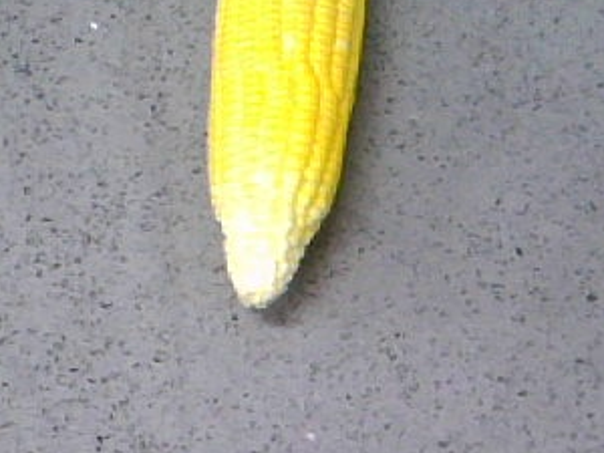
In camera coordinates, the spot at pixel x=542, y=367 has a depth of 30.1 cm.
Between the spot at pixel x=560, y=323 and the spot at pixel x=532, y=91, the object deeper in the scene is the spot at pixel x=532, y=91.
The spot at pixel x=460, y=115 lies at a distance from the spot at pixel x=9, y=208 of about 16.1 cm.
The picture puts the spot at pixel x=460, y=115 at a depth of 36.3 cm.
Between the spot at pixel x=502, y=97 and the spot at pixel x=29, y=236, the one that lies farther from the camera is the spot at pixel x=502, y=97.
